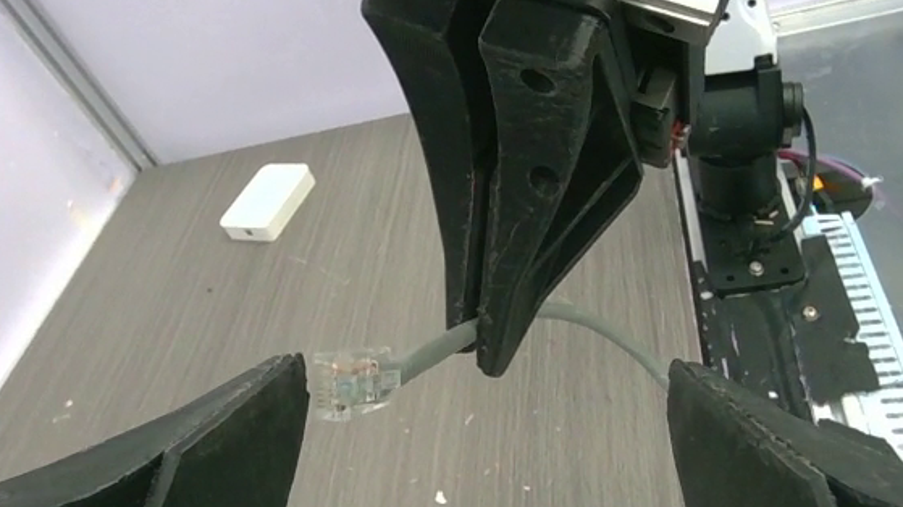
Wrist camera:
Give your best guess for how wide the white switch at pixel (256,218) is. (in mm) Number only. 107
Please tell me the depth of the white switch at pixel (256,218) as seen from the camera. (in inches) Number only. 30.0
